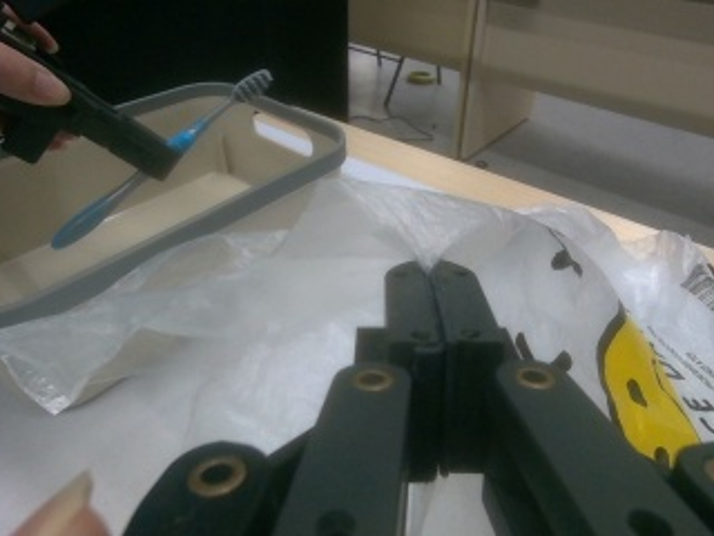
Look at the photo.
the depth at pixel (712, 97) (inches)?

Pixel (712, 97) sits about 50 in away.

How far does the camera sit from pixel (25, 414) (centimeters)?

29 cm.

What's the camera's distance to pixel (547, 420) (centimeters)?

Looks like 6 cm.

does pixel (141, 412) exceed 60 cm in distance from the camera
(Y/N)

N

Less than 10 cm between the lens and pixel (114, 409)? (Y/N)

N

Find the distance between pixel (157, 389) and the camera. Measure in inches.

About 12 in from the camera.

